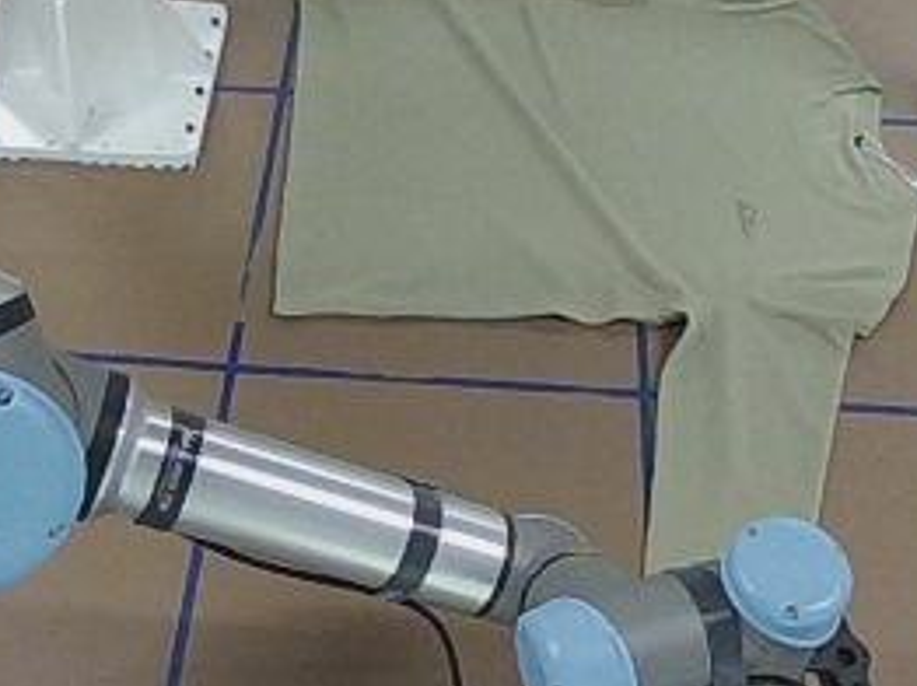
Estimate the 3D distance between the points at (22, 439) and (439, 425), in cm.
65.3
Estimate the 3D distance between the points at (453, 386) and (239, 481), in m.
0.470
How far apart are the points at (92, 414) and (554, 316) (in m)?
0.628
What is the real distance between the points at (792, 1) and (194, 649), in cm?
106.7
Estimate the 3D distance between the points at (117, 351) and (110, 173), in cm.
24.4
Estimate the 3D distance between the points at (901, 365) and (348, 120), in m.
0.644
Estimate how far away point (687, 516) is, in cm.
115.6
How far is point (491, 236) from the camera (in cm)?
134.8
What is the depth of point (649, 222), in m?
1.360
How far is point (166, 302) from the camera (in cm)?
130.0
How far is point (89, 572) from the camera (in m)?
1.121
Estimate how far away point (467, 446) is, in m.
1.199
